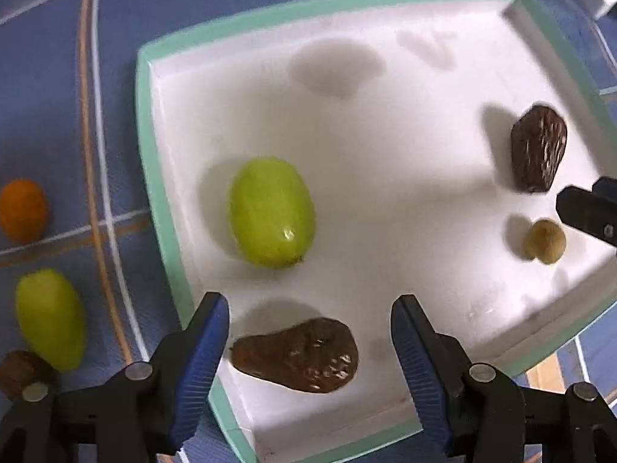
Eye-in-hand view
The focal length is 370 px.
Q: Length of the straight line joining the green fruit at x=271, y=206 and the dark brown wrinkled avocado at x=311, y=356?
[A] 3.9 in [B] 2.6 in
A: B
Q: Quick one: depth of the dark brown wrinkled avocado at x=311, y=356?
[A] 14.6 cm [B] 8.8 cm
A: A
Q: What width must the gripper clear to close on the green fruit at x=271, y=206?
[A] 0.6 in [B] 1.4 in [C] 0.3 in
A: B
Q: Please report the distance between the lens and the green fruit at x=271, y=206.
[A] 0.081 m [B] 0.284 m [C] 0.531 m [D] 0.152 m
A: D
